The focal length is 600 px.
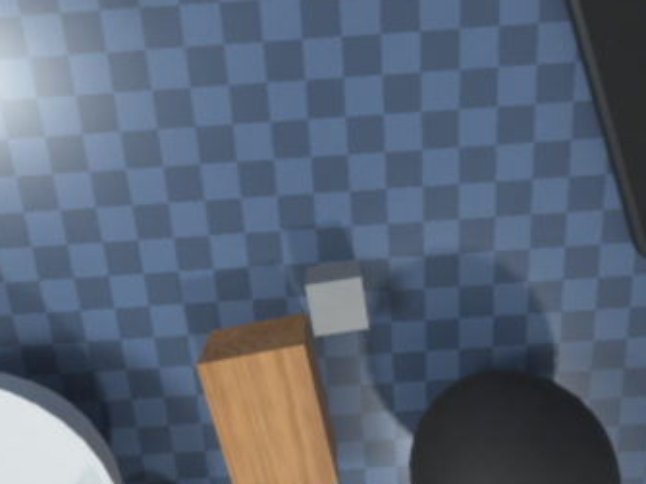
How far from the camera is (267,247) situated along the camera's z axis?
0.232 meters

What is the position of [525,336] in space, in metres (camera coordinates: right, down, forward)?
(0.083, 0.039, 0.243)

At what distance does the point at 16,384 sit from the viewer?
0.213 meters

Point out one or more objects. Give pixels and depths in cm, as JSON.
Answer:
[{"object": "block", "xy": [270, 409], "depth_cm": 22.0}, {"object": "cube", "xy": [336, 297], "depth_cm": 21.6}, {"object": "ball", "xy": [515, 477], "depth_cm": 18.4}]

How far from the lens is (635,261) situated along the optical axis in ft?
0.768

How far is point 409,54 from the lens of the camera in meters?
0.212

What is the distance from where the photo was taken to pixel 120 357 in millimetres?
246

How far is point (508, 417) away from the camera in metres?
0.194

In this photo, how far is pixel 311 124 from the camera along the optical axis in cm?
21.9

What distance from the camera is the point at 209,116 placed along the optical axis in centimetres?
21.8
